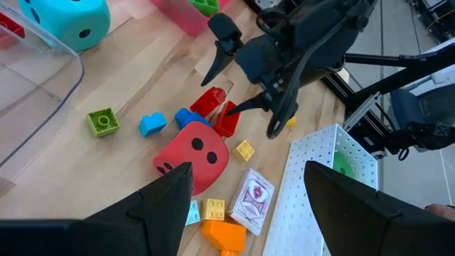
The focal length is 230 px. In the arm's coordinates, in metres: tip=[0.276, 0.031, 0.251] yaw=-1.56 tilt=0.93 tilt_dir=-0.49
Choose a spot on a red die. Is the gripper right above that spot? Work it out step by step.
Red die: pixel (196, 146)
Spot straight below the gripper: (133, 212)
Offset right in the image ≈ 0.053 m
Offset up in the image ≈ 0.081 m
Image right, in the arm's axes = (cos(yaw), sin(yaw)) = (cos(-1.56), sin(-1.56)) = (0.011, -1.000)
Image up, in the arm's axes = (-sin(yaw), cos(yaw)) = (1.000, 0.011)
Move = offset right × image right + offset up × image up = 0.053 × (0.011, -1.000) + 0.081 × (1.000, 0.011) = (0.082, -0.052) m
Goal = tip + move = (0.276, 0.031) + (0.082, -0.052) = (0.358, -0.021) m
Distance to move = √(0.082² + (-0.052)²) = 0.097 m
Lined up (within 0.02 m)? 0.097 ≥ 0.02, so no
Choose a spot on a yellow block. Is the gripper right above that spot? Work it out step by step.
Yellow block: pixel (212, 205)
Spot straight below the gripper: (133, 212)
Offset right in the image ≈ 0.113 m
Offset up in the image ≈ 0.015 m
Image right, in the arm's axes = (cos(yaw), sin(yaw)) = (cos(-1.56), sin(-1.56)) = (0.011, -1.000)
Image up, in the arm's axes = (-sin(yaw), cos(yaw)) = (1.000, 0.011)
Move = offset right × image right + offset up × image up = 0.113 × (0.011, -1.000) + 0.015 × (1.000, 0.011) = (0.016, -0.113) m
Goal = tip + move = (0.276, 0.031) + (0.016, -0.113) = (0.292, -0.082) m
Distance to move = √(0.016² + (-0.113)²) = 0.114 m
Lined up (within 0.02 m)? 0.114 ≥ 0.02, so no
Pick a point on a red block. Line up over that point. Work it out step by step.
Red block: pixel (212, 98)
Spot straight below the gripper: (133, 212)
Offset right in the image ≈ 0.086 m
Offset up in the image ≈ 0.181 m
Image right, in the arm's axes = (cos(yaw), sin(yaw)) = (cos(-1.56), sin(-1.56)) = (0.011, -1.000)
Image up, in the arm's axes = (-sin(yaw), cos(yaw)) = (1.000, 0.011)
Move = offset right × image right + offset up × image up = 0.086 × (0.011, -1.000) + 0.181 × (1.000, 0.011) = (0.182, -0.084) m
Goal = tip + move = (0.276, 0.031) + (0.182, -0.084) = (0.458, -0.053) m
Distance to move = √(0.182² + (-0.084)²) = 0.200 m
Lined up before moving (within 0.02 m)? 0.200 ≥ 0.02, so no
